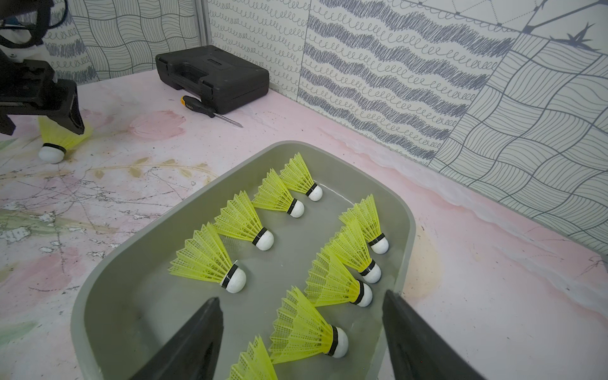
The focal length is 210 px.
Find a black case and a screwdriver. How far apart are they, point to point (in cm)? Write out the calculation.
Black case: pixel (216, 75), depth ≈ 50.7 cm
Screwdriver: pixel (191, 102), depth ≈ 49.2 cm
Offset across the image ≈ 8.3 cm
Depth offset = 50.7 - 49.2 = 1.5 cm
Distance = sqrt(offset across the image^2 + depth offset^2) = sqrt(8.3^2 + 1.5^2) = 8.4 cm
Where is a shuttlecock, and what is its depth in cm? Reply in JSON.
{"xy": [203, 262], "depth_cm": 23.5}
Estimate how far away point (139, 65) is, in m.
0.626
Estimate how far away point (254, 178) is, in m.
0.351
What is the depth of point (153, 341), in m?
0.216
